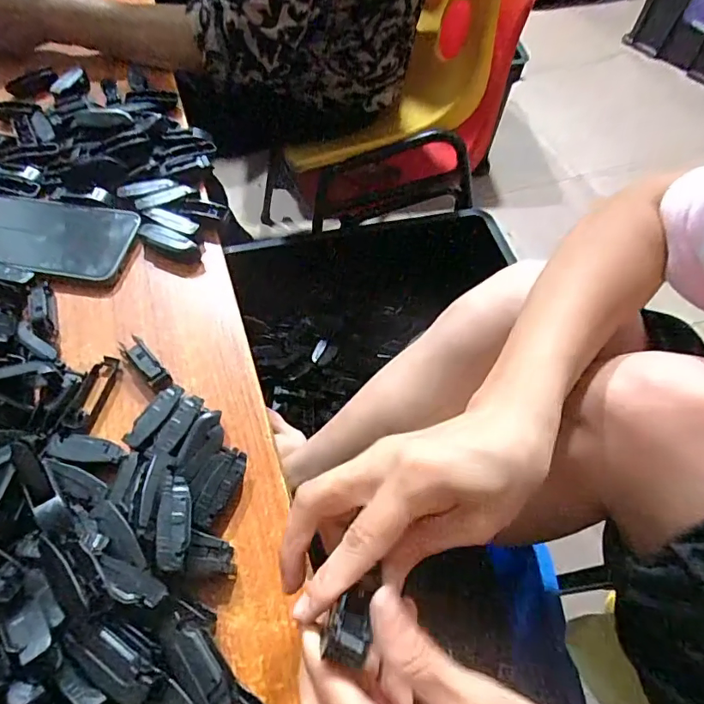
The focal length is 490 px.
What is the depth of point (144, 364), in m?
0.340
